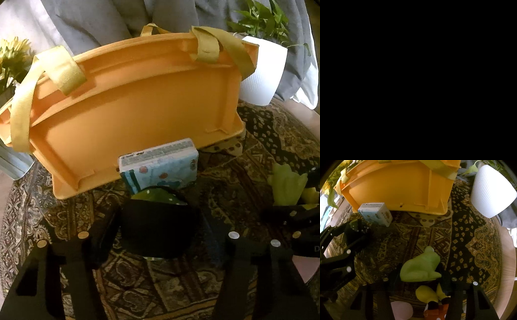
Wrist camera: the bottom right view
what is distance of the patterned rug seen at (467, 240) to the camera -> approx. 13.7 centimeters
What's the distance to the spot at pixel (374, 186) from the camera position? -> approx. 9.7 centimeters
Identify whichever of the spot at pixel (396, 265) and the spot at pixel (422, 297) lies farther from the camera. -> the spot at pixel (396, 265)
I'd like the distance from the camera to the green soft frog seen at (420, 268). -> approx. 8.7 centimeters
